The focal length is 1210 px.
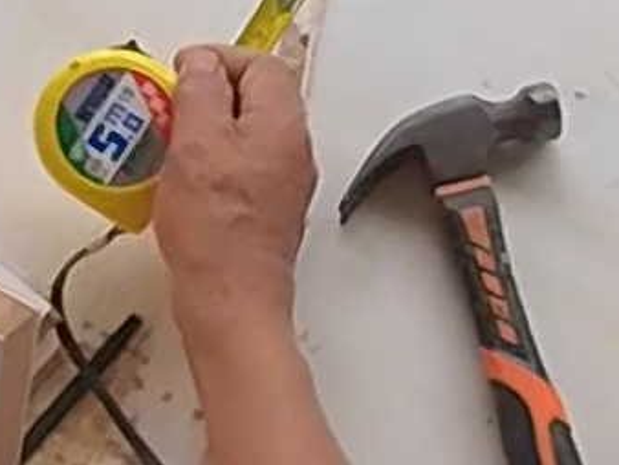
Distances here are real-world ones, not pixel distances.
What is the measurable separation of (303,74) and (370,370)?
5.69 inches

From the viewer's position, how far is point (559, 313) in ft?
1.792

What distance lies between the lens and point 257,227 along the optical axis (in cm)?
46.0

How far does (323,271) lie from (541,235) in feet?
0.336

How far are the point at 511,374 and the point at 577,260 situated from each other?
7.4 centimetres

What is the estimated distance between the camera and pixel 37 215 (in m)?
0.575

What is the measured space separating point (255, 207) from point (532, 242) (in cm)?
15.4

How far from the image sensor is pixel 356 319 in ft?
1.771

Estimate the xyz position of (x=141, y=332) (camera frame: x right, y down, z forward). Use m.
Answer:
(-0.074, 0.045, 0.545)

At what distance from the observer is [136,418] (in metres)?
0.534

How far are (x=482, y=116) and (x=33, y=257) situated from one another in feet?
0.709

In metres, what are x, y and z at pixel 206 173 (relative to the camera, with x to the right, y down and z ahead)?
(-0.039, -0.022, 0.463)

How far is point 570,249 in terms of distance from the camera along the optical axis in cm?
55.2

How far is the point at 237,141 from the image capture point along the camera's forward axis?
0.473 metres

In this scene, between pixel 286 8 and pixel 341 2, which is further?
pixel 341 2

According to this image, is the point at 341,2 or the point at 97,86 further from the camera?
the point at 341,2

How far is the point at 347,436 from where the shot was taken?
529mm

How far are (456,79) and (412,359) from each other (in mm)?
141

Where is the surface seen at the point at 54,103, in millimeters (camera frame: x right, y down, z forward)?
(-103, -52, 502)

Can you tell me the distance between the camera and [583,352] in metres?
0.540
